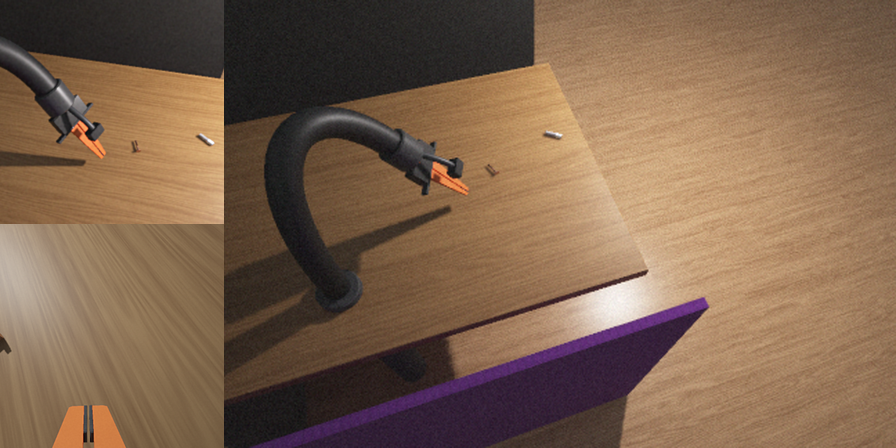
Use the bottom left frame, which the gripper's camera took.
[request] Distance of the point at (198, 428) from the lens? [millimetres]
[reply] Around 113 mm.
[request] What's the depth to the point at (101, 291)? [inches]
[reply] Around 6 in.
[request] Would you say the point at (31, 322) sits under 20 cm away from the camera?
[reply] Yes.
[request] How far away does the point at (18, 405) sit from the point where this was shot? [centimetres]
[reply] Around 12 cm.
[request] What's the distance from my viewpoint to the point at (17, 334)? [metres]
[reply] Around 0.14 m.
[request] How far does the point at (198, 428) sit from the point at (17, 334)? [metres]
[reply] Around 0.14 m.
